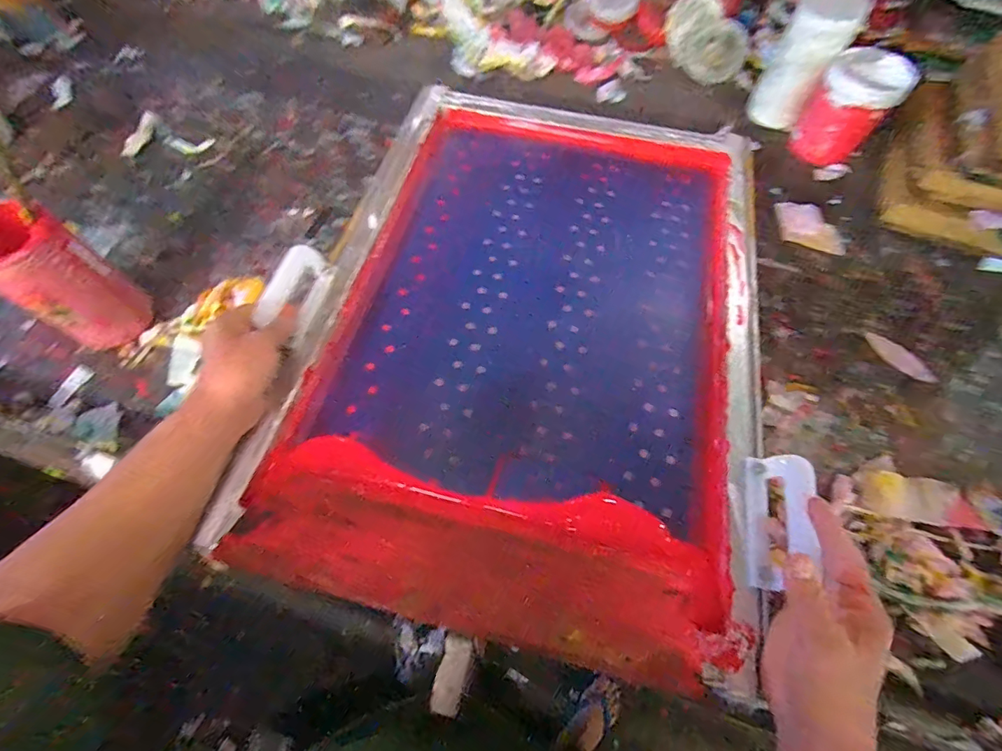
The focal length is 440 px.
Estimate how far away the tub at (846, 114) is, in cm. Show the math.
Edge pixels: (899, 53), (797, 159)
Physical span: about 24.1 cm
Span in the image = sqrt((899 - 797)^2 + (159 - 53)^2) = 147 px
Depth = focal length * physical span / span in the image = 440 * 24.1 / 147 = 72.1 cm
